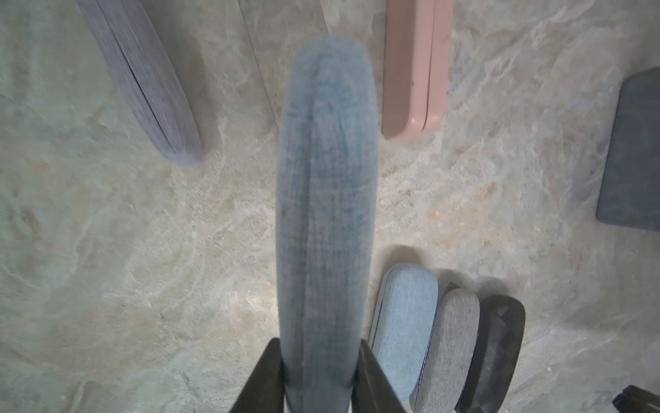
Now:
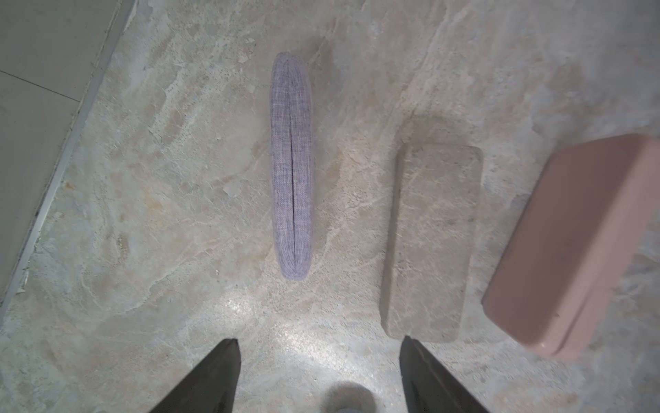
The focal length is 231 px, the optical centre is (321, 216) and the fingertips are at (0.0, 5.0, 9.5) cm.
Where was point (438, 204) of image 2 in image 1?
[289, 40]
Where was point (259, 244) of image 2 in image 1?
[159, 163]
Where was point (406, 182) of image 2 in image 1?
[252, 30]
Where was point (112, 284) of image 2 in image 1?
[38, 261]
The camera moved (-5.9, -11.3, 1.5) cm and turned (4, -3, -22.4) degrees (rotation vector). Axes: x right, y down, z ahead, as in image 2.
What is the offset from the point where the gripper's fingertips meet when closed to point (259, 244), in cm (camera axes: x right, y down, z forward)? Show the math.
Same point in image 1: (159, 163)
Lens distortion: small
Without the rotation = (159, 163) rotated by (-4, 3, 22.4) degrees = (207, 129)
Shift in y = 129 - 244 = -115 px
Pixels from centre = 129 - 216 = -87 px
Depth = (focal length × move down - pixels from centre × move ahead) / shift = (231 × (-11.3) - (-87) × 1.5) / (-115) = (-2610.3 - (-130.5)) / (-115) = -2479.8 / (-115) = 21.6 cm
Right of the camera ≈ -5.8 cm
Down from the camera ≈ 2.4 cm
Offset = (right, down, depth) - fingertips = (-5.8, 2.4, 21.6) - (0.0, 5.0, 9.5) = (-5.8, -2.6, 12.1) cm
Between the fingers? no
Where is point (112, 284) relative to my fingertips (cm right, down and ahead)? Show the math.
Same point in image 1: (38, 261)
Lens distortion: small
Without the rotation = (38, 261) rotated by (-4, 3, 22.4) degrees = (67, 171)
Shift in y = 171 - 284 = -113 px
Pixels from centre = 171 - 216 = -45 px
Depth = (focal length × move down - pixels from centre × move ahead) / shift = (231 × (-11.3) - (-45) × 1.5) / (-113) = (-2610.3 - (-67.5)) / (-113) = -2542.8 / (-113) = 22.5 cm
Right of the camera ≈ -20.3 cm
Down from the camera ≈ 6.1 cm
Offset = (right, down, depth) - fingertips = (-20.3, 6.1, 22.5) - (0.0, 5.0, 9.5) = (-20.3, 1.1, 13.0) cm
Between the fingers? no
